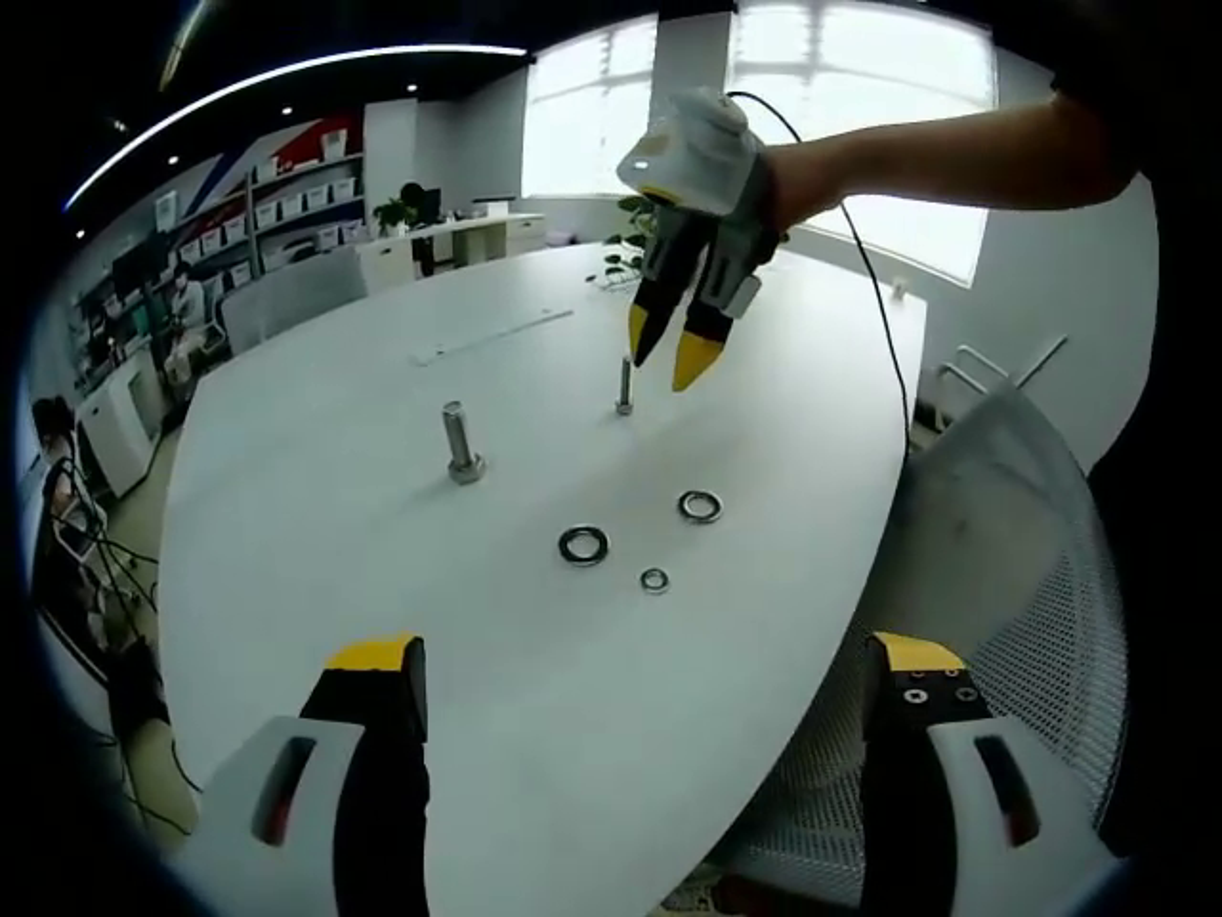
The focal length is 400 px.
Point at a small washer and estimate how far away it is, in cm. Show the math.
Position in the image: (575, 533)
Opposite edges: (558, 545), (608, 545)
Size in the image = 608 - 558 = 50 px
Real size ≈ 3.4 cm
Depth = focal length × real size / size in the image = 400 × 3.4 / 50 = 27.2 cm
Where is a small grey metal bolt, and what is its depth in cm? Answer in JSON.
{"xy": [464, 463], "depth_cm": 31.0}
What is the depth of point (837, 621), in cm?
23.1
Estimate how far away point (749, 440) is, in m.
0.387
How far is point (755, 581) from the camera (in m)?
0.257
